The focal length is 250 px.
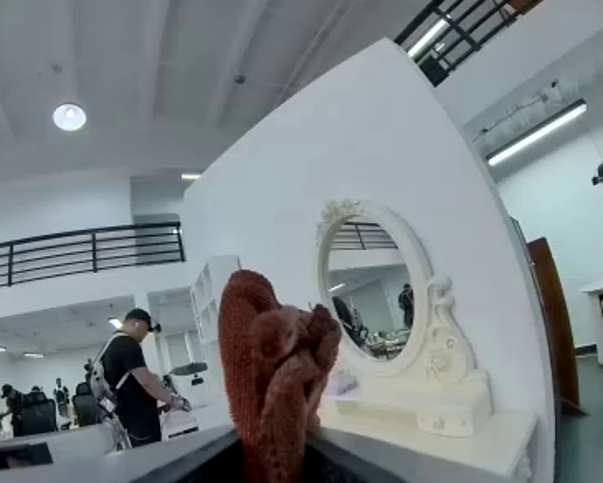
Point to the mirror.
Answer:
[370,290]

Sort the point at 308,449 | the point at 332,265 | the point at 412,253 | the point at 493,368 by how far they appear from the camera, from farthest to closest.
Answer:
the point at 332,265 > the point at 412,253 > the point at 493,368 > the point at 308,449

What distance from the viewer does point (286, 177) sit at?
52.72 inches

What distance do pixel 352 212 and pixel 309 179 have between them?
0.35 metres

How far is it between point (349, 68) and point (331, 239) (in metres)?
0.71

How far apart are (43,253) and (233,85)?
4.41 m

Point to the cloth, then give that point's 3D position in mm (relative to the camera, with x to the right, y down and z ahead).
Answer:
[271, 361], at (-11, 45, 86)

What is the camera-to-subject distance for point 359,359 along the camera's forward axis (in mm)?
895

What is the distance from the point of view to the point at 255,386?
0.267ft

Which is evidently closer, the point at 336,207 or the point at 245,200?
the point at 336,207

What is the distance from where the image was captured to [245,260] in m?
1.84

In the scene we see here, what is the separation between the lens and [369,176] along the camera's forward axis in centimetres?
89.8

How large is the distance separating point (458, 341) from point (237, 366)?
2.359 feet

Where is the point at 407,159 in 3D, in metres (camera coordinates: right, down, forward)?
(0.331, -0.263, 0.777)

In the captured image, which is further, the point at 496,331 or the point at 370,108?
the point at 370,108

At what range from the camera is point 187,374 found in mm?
2606

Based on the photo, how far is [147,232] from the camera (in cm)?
406.3

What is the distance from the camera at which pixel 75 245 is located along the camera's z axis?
3159 mm

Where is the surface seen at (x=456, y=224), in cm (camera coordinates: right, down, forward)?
(42.5, -6.1, 65.2)
